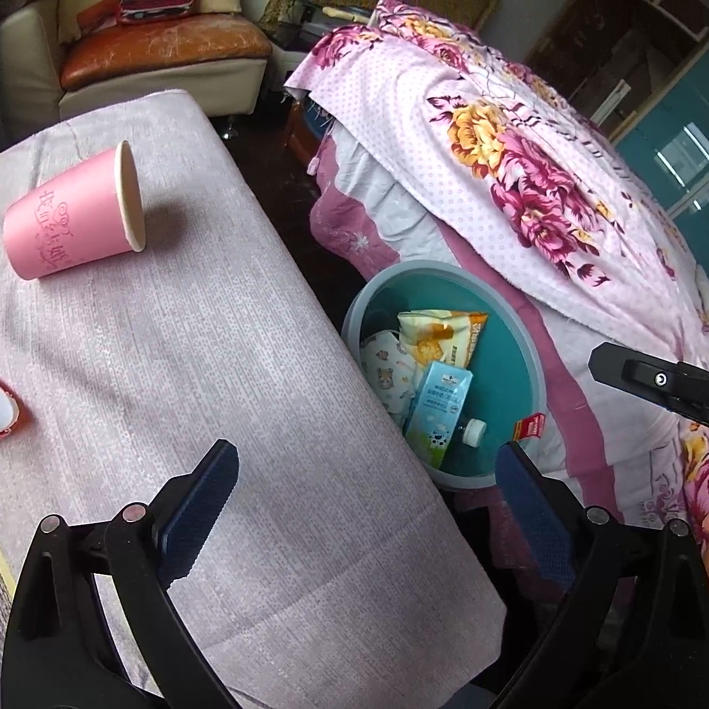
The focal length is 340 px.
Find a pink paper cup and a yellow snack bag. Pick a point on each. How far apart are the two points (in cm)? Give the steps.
Pink paper cup: at (99, 210), depth ≈ 11.9 cm
Yellow snack bag: at (432, 336), depth ≈ 39.3 cm
Gap in the image plane ≈ 22.2 cm
Depth gap = 39.3 - 11.9 = 27.4 cm
Straight-line distance = sqrt(gap in the image plane^2 + depth gap^2) = sqrt(22.2^2 + 27.4^2) = 35.3 cm
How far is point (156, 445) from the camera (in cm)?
13.9
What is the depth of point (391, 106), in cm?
39.1
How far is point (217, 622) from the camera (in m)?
0.112
